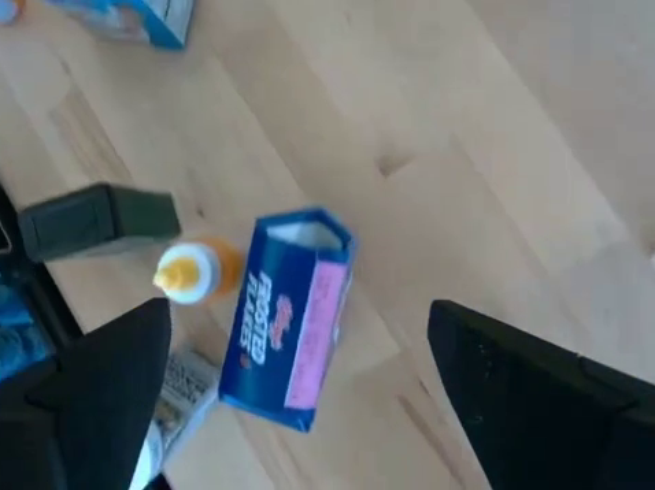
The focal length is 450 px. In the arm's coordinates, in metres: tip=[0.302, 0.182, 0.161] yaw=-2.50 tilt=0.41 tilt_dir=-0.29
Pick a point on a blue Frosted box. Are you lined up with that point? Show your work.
Blue Frosted box: pixel (302, 251)
Where the gripper would land: (326, 292)
Error right in the picture ≈ -0.008 m
Error up in the picture ≈ 0.015 m
Picture right, in the arm's axes = (cos(yaw), sin(yaw)) = (cos(-2.50), sin(-2.50)) = (-0.801, -0.598)
Picture up, in the arm's axes = (-sin(yaw), cos(yaw)) = (0.598, -0.801)
Move = error right × picture right + error up × picture up = -0.008 × (-0.801, -0.598) + 0.015 × (0.598, -0.801) = (0.015, -0.007) m
New position = tip + move = (0.302, 0.182) + (0.015, -0.007) = (0.317, 0.175) m
Distance to move = √(0.015² + (-0.007)²) = 0.017 m
Lined up (within 0.02 m)? 0.017 < 0.02, so yes
